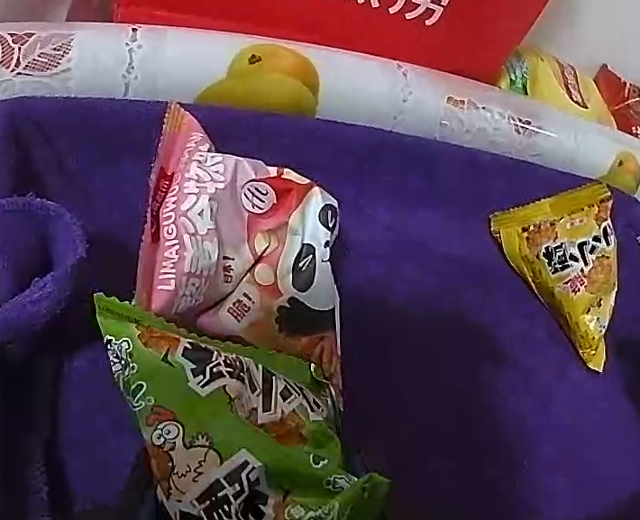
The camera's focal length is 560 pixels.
| deeper of the point at (630,67) and the point at (406,336) | the point at (630,67) |
| deeper of the point at (618,45) and the point at (439,389) | the point at (618,45) |
| deeper of the point at (230,145) and the point at (598,77) | the point at (598,77) |
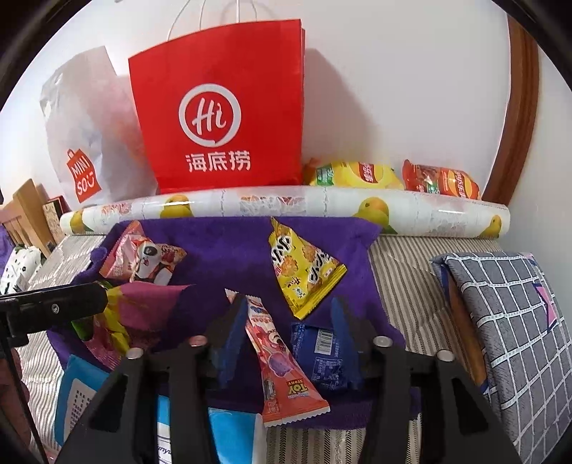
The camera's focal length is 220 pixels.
| deeper of the point at (177,294) and the point at (299,397) | the point at (177,294) |
| deeper of the point at (459,168) and the point at (357,298) | the point at (459,168) |
